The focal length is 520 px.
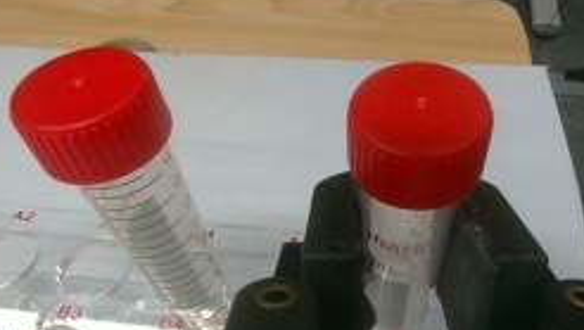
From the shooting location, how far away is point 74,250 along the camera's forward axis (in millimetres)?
134

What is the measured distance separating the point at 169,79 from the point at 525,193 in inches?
7.37

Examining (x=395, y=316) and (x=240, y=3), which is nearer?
(x=395, y=316)

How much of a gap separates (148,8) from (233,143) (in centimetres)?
16.6

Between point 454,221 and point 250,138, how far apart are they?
17.8 centimetres

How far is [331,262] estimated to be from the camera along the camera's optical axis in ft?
0.239

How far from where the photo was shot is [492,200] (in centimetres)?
8.3

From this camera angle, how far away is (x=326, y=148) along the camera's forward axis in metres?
0.239

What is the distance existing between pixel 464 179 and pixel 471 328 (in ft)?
0.092

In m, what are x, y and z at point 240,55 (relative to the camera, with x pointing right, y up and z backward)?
(-0.027, 0.060, -0.291)

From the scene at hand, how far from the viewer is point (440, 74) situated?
0.217 ft

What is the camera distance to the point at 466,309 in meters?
0.077

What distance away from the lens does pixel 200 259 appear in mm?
100

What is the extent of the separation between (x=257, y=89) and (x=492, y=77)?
12.1cm

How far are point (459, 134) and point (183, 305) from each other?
0.199 ft

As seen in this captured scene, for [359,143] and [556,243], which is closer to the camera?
[359,143]

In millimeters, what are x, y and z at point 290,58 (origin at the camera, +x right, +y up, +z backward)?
(0, 58, -286)

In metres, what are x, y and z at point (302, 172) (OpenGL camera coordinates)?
(0.005, -0.003, -0.231)

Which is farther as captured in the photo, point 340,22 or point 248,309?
point 340,22

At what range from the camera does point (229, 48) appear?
0.326 meters

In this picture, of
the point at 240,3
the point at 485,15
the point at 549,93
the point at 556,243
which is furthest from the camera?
the point at 240,3

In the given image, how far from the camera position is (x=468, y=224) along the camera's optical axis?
76 millimetres

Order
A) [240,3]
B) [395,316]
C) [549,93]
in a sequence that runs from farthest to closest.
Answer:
[240,3]
[549,93]
[395,316]
